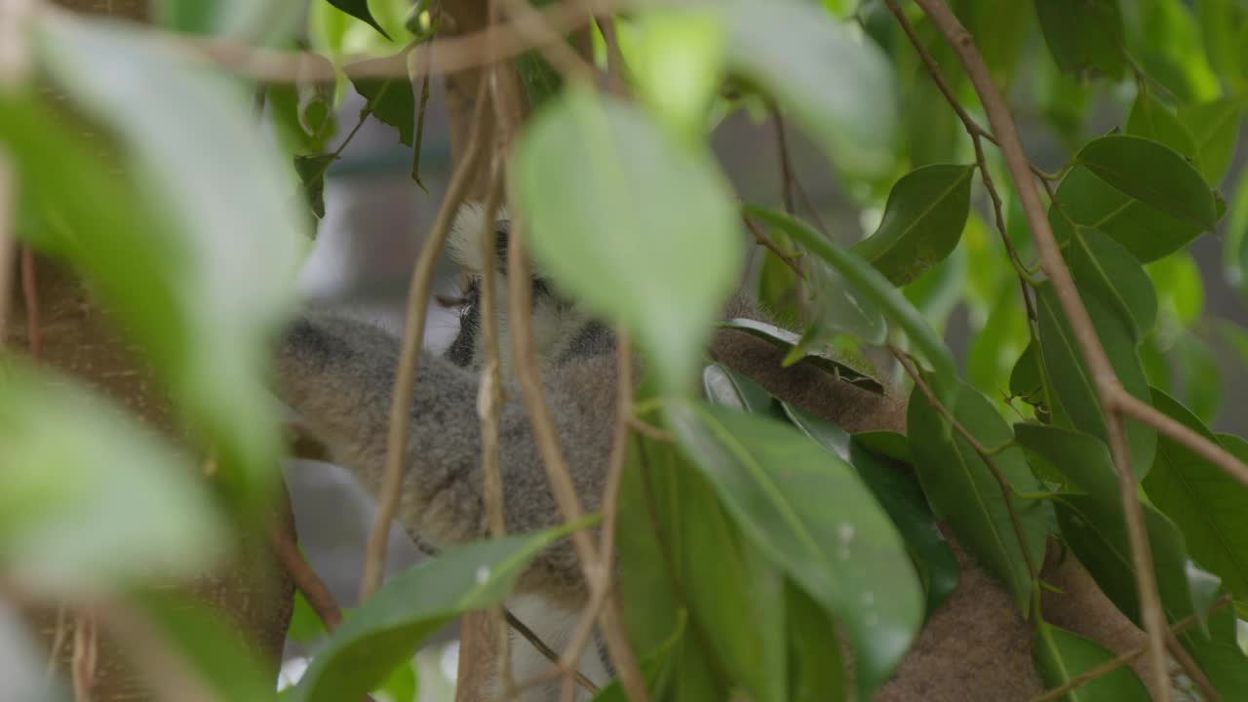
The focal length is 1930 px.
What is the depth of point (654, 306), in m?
0.520
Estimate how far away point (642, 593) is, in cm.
74.3
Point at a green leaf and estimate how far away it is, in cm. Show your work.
Pixel: (173, 225)
Edge pixels: (86, 22), (273, 476)
Size in pixels = √((273 - 86)² + (476 - 22)²) = 491 px
Actual size ≈ 12.9 cm
Distance from the camera = focal length × actual size / size in pixels = 1930 × 12.9 / 491 = 50.7 cm
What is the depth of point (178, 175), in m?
0.504
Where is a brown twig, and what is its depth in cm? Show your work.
Pixel: (491, 404)
Edge pixels: (495, 152), (507, 696)
Size in pixels = √((507 - 495)² + (696 - 152)²) = 544 px
Actual size ≈ 20.0 cm
Distance from the camera = focal length × actual size / size in pixels = 1930 × 20.0 / 544 = 71.0 cm
